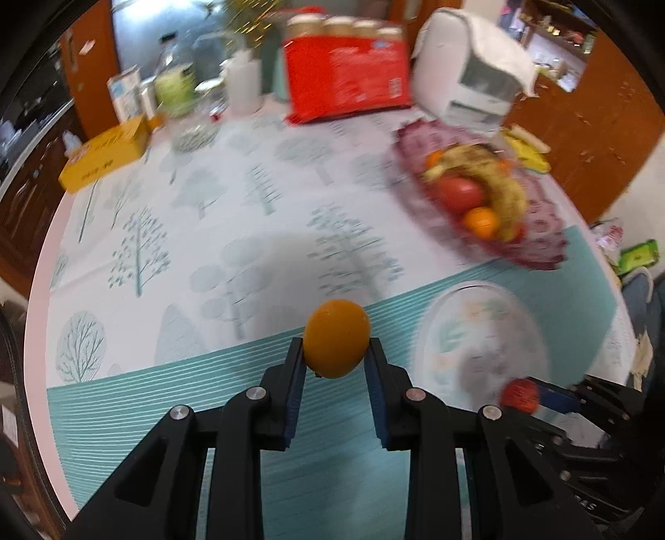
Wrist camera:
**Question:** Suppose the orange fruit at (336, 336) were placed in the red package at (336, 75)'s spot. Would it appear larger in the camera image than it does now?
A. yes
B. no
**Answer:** B

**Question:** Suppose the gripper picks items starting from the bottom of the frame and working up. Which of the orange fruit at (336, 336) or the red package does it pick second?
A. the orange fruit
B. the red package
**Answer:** B

